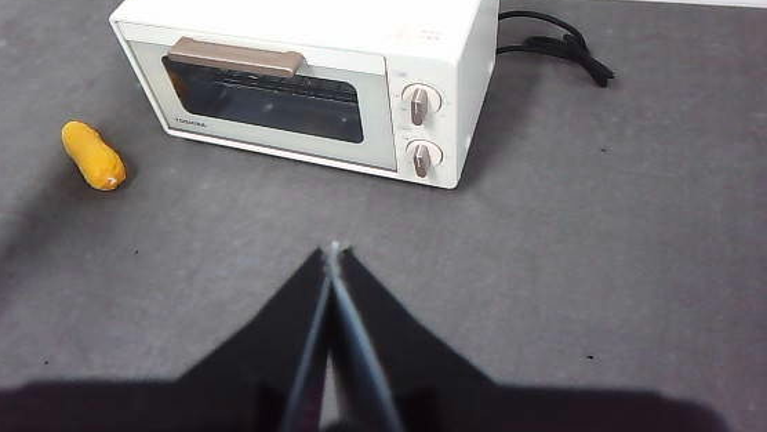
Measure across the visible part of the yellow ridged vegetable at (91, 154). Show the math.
Physical size ~ 4.0 cm
Edges: (77, 165), (106, 144)
Size in pixels = sqrt((106 - 77)**2 + (165 - 144)**2) = 36 px
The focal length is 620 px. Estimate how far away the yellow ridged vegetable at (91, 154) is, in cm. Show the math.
Distance = focal length * physical size / size in pixels = 620 * 4.0 / 36 = 68.9 cm
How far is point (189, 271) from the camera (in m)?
0.652
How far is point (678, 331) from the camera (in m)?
0.548
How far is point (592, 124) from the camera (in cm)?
72.0
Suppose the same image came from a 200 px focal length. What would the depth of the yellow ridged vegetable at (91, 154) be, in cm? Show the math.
Distance = focal length * physical size / size in pixels = 200 * 4.0 / 36 = 22.2 cm
